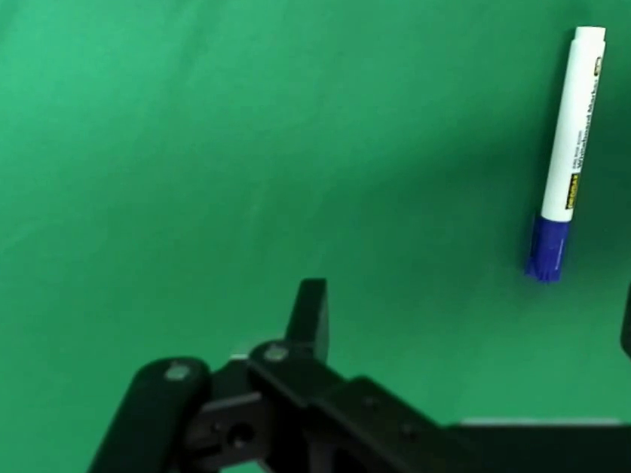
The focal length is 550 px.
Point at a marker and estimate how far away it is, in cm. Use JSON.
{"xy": [552, 224], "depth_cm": 28.4}
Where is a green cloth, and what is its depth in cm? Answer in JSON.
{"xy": [197, 132], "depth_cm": 27.4}
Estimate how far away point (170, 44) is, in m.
0.258
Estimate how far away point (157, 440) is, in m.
0.090
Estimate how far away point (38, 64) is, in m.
0.259
